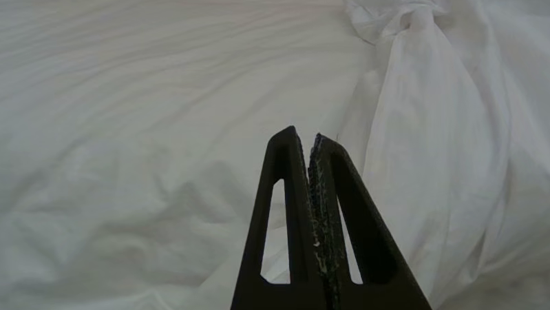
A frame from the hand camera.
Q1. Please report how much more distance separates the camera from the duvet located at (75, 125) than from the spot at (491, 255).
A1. 11.1 cm

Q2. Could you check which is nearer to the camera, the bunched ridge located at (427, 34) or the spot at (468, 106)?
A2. the spot at (468, 106)

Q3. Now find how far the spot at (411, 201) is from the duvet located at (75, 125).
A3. 32.9 cm

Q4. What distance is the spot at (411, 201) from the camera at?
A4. 29.9 cm

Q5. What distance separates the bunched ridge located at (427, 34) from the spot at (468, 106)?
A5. 9.0 cm

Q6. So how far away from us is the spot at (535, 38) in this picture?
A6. 37.7 cm

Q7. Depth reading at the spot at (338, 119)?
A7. 40.5 cm

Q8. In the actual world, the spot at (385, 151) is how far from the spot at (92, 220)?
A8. 26.6 cm

